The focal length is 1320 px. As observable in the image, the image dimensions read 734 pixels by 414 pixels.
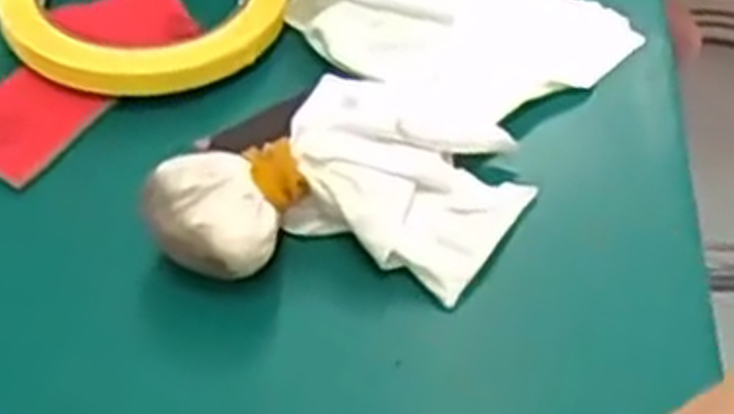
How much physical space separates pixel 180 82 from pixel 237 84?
0.071 ft

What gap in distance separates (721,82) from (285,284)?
109.0 cm

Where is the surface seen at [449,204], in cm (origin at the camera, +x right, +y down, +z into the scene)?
(2.8, -0.1, 43.9)

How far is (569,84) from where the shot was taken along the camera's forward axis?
18.71 inches

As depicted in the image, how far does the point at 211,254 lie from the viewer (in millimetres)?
414

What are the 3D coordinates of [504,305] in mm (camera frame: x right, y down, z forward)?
(45, 32, 430)

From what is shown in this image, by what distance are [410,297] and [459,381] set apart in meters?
0.032

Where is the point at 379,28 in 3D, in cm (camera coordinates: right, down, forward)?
(0.5, -6.3, 46.7)

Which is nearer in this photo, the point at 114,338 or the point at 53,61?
the point at 114,338

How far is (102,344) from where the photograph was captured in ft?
1.376

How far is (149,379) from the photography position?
16.22 inches

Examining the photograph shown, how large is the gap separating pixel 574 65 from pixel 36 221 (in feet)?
0.639

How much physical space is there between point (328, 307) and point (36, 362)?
88 mm

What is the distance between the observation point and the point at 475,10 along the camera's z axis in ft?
1.562

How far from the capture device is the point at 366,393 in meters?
0.410

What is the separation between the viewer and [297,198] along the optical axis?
431 mm

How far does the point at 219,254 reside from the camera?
413 mm

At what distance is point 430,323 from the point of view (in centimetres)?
42.3

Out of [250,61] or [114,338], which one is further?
[250,61]

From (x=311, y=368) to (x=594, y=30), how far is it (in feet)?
0.567
